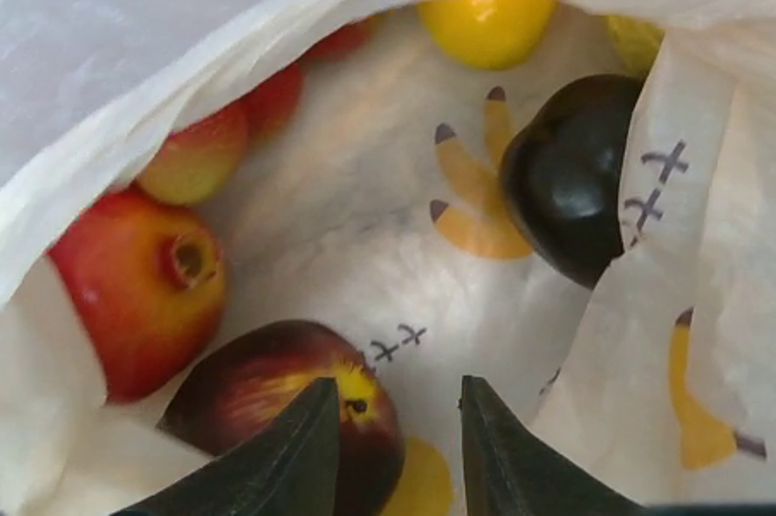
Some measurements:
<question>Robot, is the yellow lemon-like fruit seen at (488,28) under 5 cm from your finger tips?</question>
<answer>no</answer>
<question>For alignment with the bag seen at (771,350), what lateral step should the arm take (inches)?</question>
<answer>Roughly 2.9 in right for the bag seen at (771,350).</answer>
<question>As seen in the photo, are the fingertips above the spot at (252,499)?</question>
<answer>Yes.</answer>
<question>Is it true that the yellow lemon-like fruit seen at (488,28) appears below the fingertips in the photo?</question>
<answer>No.</answer>
